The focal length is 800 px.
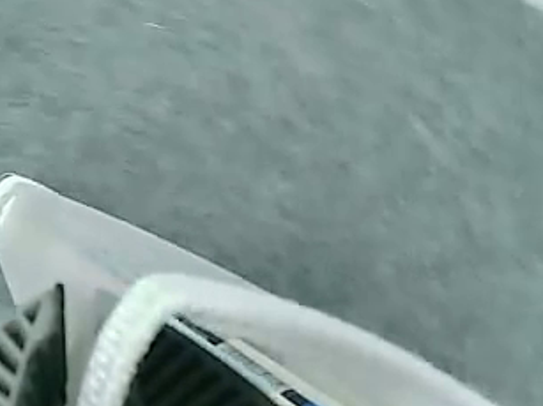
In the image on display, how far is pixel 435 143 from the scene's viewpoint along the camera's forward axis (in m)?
0.384

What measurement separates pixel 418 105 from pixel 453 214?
0.055 m

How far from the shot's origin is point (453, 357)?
34.7 cm

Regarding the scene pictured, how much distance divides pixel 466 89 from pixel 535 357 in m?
0.129

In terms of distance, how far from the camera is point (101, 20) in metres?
0.350

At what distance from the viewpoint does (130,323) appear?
0.115 metres

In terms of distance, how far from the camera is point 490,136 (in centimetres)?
39.5

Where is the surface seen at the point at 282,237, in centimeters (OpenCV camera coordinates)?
(0.4, 1.5, 34.1)

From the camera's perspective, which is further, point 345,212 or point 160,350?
point 345,212

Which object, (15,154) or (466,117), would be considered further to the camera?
(466,117)

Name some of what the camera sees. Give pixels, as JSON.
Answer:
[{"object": "pouch", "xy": [59, 246]}]

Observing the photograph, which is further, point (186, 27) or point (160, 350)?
point (186, 27)

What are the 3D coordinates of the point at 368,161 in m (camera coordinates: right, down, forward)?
(0.043, -0.018, 0.368)

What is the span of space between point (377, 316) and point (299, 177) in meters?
0.068

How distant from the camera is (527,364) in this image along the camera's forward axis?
35.7cm

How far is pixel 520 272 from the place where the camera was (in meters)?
0.372

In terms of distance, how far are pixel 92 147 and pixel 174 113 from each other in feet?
0.131

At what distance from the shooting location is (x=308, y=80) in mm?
374
